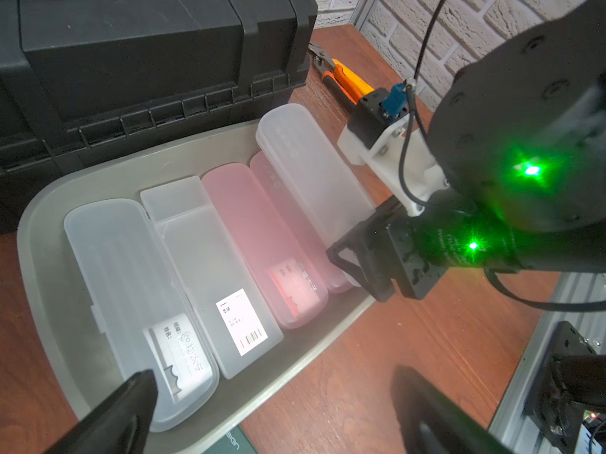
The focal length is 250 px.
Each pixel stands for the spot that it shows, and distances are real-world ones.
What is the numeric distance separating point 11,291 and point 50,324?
0.099 meters

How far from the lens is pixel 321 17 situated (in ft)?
2.074

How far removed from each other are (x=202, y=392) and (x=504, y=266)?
25.4cm

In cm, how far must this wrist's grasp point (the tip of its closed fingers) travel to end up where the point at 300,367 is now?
15.3

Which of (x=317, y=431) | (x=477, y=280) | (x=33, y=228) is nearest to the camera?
(x=33, y=228)

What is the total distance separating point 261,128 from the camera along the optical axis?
31.2cm

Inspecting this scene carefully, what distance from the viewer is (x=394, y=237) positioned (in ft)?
0.679

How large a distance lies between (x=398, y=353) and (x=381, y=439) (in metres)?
0.094

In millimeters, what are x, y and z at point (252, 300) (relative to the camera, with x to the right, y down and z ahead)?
(-56, 76, 272)

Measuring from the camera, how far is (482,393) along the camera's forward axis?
36.8 cm

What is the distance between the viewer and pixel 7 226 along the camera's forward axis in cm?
21.8

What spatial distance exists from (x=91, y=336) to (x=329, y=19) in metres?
0.769

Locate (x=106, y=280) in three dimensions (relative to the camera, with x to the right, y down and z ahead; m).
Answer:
(-0.187, 0.048, 0.222)

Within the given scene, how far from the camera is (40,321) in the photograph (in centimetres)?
17.0

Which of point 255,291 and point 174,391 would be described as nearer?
point 174,391

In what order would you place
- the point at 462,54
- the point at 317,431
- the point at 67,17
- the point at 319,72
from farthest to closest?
the point at 462,54 → the point at 319,72 → the point at 317,431 → the point at 67,17

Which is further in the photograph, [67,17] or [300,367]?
[300,367]

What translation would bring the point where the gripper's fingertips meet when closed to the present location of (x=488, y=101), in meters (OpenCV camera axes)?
(0.090, -0.104, 0.028)

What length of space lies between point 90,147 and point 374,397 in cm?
38.4

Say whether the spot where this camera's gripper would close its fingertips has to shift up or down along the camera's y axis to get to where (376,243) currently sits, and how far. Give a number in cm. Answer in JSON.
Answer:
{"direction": "up", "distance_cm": 3.9}

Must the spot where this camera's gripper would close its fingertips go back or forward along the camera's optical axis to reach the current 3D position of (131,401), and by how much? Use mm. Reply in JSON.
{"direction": "back", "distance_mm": 24}

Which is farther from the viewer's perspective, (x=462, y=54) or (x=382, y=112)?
(x=462, y=54)

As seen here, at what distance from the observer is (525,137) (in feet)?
0.373

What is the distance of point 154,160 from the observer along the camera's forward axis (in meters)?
0.267

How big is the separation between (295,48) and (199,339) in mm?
315

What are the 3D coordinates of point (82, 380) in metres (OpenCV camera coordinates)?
(-0.165, 0.107, 0.170)

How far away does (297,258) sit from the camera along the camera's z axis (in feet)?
1.052
